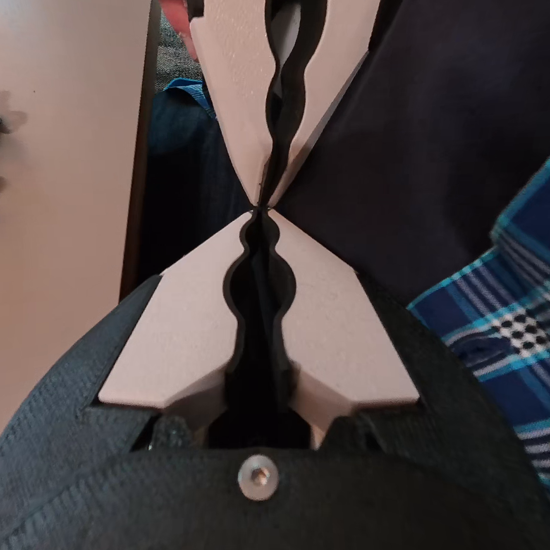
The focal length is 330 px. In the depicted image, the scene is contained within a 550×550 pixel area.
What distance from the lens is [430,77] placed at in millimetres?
82

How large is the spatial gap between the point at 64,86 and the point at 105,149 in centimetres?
3.7

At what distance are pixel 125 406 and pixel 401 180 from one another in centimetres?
8.2

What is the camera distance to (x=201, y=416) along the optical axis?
0.237 feet

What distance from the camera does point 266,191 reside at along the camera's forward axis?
12.7 cm

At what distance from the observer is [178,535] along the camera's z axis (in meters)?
0.05

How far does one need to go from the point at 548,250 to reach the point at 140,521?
0.08 m

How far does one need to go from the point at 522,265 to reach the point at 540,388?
25mm

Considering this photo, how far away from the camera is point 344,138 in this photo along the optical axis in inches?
4.18

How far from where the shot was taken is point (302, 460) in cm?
5.4

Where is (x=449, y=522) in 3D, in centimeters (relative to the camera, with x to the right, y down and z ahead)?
(2.3, 3.3, 4.9)

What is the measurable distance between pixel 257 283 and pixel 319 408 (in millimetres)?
62

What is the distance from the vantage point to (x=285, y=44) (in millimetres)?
121

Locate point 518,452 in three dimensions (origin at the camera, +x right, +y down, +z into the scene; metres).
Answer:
(0.040, 0.029, 0.060)

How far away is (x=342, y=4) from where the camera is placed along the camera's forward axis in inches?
3.75

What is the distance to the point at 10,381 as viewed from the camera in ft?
0.34

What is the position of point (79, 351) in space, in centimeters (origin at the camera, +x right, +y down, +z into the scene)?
(-4.3, 1.6, 7.3)

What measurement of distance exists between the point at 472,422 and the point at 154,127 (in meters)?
0.16
